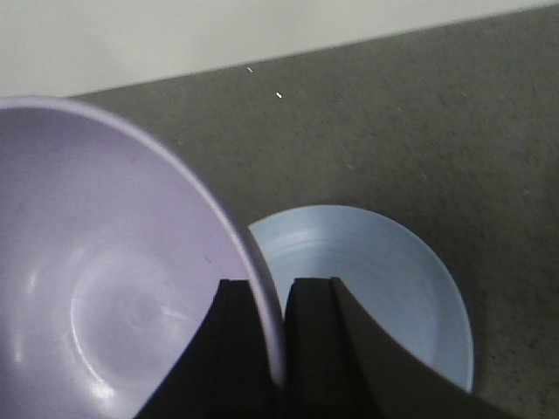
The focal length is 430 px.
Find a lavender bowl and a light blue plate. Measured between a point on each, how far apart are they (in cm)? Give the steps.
Lavender bowl: pixel (119, 246), depth ≈ 15.2 cm
Light blue plate: pixel (396, 277), depth ≈ 31.0 cm
Difference across the image ≈ 14.6 cm
Depth difference = 31.0 − 15.2 = 15.8 cm
Straight-line distance = √(difference across the image² + depth difference²) = √(14.6² + 15.8²) = 21.5 cm
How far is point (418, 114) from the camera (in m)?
0.425
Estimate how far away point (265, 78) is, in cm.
57.6
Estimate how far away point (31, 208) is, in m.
0.145
